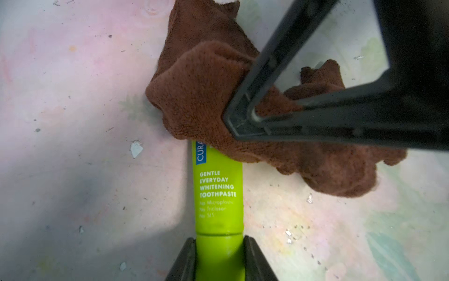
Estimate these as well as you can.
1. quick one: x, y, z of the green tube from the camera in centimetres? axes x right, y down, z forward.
(-0.2, 1.4, 9.0)
